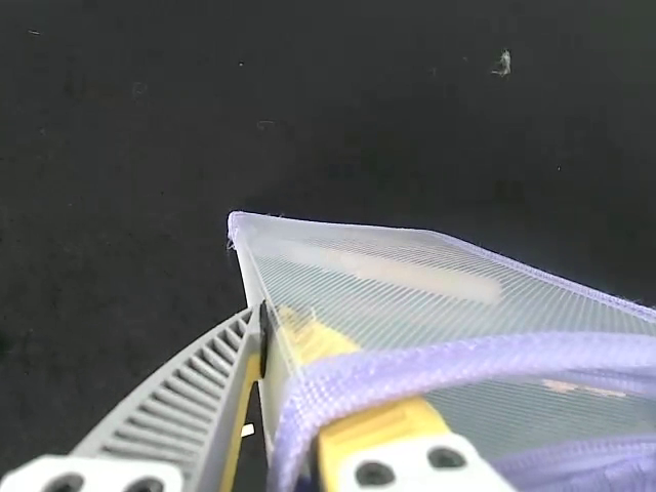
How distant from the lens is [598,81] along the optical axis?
0.34 metres

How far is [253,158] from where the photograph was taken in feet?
1.04

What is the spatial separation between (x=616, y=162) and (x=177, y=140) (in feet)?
1.02

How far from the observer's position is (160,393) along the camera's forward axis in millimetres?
96

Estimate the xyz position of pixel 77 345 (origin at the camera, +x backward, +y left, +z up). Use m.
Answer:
(-0.297, 0.160, -0.065)

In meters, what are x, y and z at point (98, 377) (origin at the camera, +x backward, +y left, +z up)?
(-0.297, 0.146, -0.085)

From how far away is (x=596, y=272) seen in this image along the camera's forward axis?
1.100 ft

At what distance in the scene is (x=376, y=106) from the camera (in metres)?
0.33

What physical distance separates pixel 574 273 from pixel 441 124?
143 millimetres

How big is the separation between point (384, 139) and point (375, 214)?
5.3 cm

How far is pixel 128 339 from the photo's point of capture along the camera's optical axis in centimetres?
30.0

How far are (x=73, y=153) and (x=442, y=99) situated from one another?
253 millimetres

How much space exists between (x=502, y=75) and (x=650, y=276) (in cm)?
18.1

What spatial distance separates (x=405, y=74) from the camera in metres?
0.33

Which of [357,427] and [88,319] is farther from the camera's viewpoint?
[88,319]

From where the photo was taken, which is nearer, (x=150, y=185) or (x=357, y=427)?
(x=357, y=427)

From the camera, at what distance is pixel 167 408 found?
92 mm

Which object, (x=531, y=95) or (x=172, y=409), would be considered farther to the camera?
(x=531, y=95)

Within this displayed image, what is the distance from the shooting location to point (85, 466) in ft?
0.24

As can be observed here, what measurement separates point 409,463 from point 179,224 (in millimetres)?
263

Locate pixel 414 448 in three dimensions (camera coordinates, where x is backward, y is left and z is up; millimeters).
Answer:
(-78, -15, -34)
